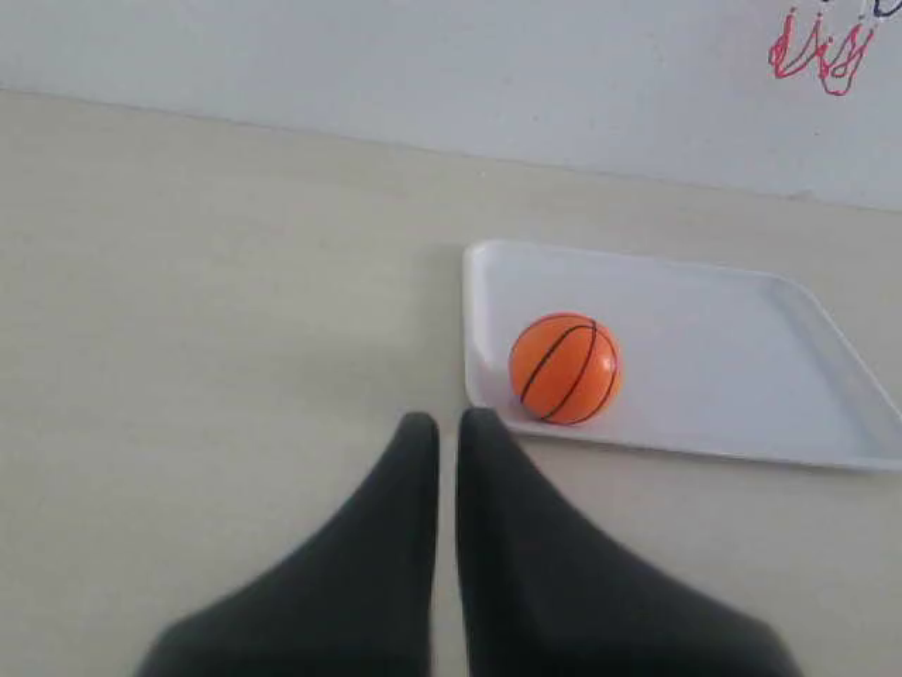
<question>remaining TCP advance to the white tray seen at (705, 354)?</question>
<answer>0.310 metres.</answer>
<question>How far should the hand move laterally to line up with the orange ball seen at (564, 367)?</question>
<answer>Right by 0.056 metres.</answer>
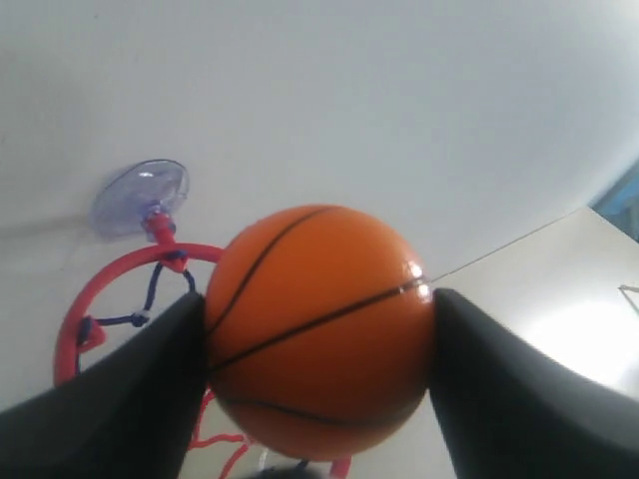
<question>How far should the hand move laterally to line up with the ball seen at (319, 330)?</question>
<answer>Left by 0.001 metres.</answer>
